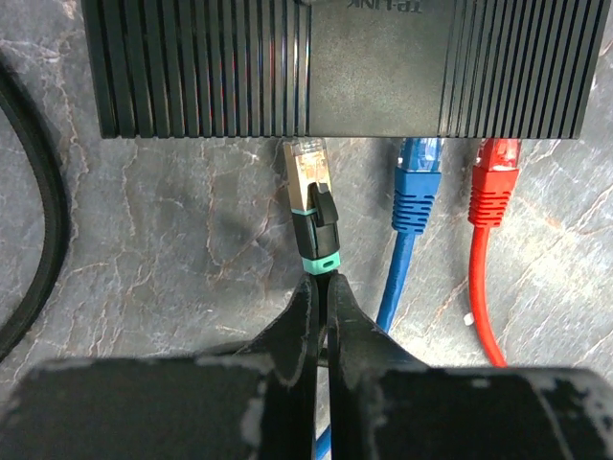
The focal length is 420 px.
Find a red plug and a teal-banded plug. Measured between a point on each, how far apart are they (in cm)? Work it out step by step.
Red plug: at (500, 150), depth ≈ 14.0 cm
Teal-banded plug: at (313, 208), depth ≈ 12.6 cm
Offset in the image plane ≈ 6.6 cm
Depth offset = 14.0 − 12.6 = 1.4 cm
Straight-line distance = √(offset in the image plane² + depth offset²) = √(6.6² + 1.4²) = 6.7 cm
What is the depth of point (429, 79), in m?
0.113
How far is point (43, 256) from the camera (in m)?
0.124
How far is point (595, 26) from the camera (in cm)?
12.0
